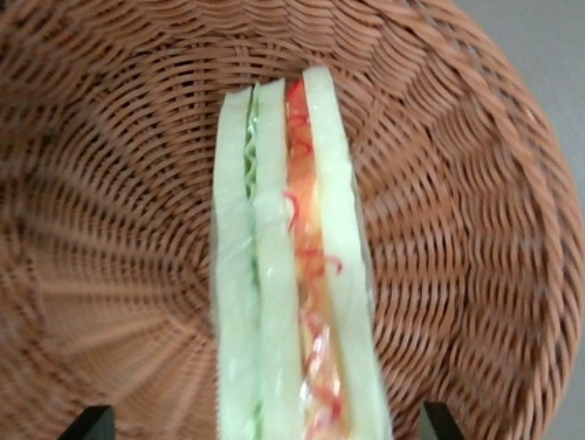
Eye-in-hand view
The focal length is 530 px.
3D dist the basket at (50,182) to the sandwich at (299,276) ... 15cm
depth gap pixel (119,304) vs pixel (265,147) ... 7cm
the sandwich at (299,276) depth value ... 17cm
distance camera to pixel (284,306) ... 17cm
